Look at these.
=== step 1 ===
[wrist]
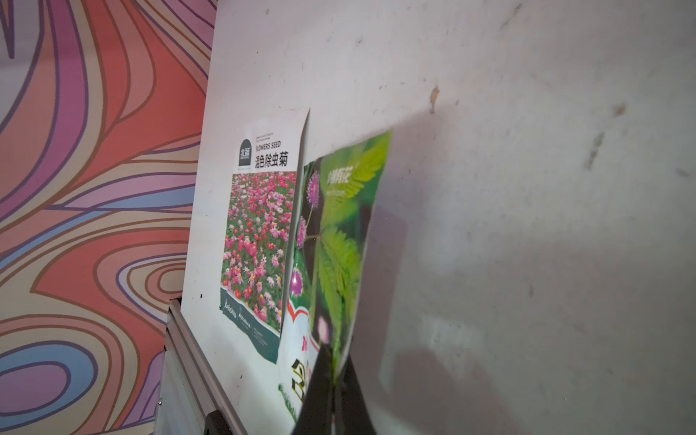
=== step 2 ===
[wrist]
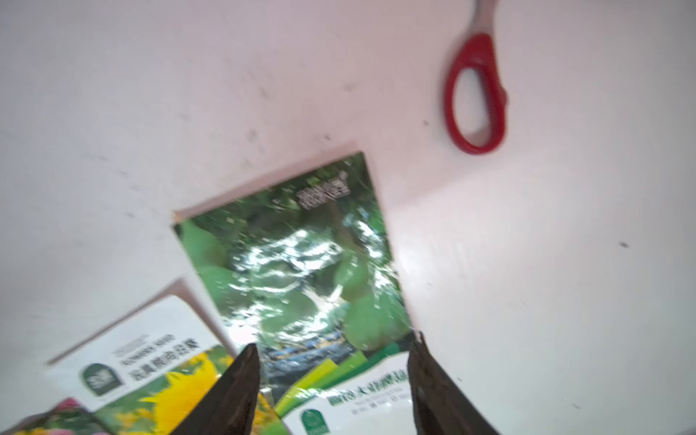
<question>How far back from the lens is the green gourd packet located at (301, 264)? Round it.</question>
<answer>15 cm.</answer>
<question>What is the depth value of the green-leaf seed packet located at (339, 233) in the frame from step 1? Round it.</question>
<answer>10 cm.</answer>
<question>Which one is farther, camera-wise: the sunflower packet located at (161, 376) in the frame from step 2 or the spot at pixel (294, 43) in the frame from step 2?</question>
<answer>The sunflower packet located at (161, 376) in the frame from step 2.</answer>
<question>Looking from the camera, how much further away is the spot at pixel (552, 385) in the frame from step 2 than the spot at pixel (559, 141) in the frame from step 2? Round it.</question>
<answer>5 cm.</answer>
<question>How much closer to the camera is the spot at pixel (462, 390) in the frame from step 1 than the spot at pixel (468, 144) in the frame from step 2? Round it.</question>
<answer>5 cm.</answer>
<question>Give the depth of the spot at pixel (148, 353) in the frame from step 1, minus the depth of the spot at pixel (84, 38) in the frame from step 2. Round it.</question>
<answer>26 cm.</answer>
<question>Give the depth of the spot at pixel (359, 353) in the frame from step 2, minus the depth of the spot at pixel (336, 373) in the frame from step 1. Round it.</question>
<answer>10 cm.</answer>
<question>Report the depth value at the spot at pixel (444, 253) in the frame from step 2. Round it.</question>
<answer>16 cm.</answer>
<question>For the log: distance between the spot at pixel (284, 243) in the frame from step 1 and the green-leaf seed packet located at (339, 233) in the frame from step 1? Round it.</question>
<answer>8 cm.</answer>
